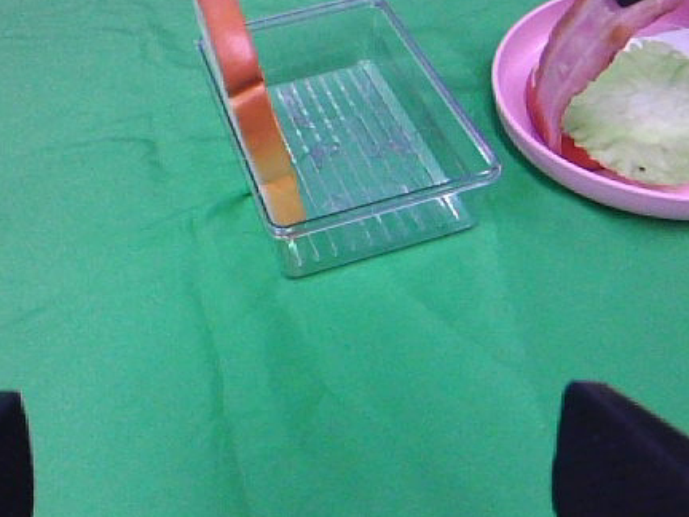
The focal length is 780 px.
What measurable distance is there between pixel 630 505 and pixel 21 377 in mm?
373

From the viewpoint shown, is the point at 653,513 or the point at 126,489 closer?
the point at 653,513

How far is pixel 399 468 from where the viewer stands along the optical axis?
37.8 cm

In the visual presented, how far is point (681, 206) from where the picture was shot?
1.476 ft

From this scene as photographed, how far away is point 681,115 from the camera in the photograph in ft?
1.608

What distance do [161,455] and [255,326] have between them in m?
0.085

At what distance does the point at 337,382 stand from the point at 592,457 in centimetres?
30.0

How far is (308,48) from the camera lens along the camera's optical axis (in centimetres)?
55.3

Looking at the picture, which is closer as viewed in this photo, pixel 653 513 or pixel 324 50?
pixel 653 513

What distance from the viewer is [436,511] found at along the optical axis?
1.199 ft

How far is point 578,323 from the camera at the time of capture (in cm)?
42.9

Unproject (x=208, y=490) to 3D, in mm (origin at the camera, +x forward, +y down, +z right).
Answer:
(371, 109, -64)

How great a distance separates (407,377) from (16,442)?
1.015 ft

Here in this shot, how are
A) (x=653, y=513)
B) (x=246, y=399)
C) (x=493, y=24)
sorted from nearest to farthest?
(x=653, y=513), (x=246, y=399), (x=493, y=24)

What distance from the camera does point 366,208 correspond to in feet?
1.389

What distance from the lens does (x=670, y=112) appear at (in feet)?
1.615

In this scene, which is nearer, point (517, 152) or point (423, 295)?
point (423, 295)

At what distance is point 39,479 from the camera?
37.5 centimetres

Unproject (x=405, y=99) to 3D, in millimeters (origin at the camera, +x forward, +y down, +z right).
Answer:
(537, -108, 42)

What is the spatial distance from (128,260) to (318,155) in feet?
0.460

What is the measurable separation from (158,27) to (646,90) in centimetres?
35.7

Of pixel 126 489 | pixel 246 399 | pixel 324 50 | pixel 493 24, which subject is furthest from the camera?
pixel 493 24

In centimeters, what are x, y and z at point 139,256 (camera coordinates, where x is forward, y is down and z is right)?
(46.2, -0.1, -12.2)
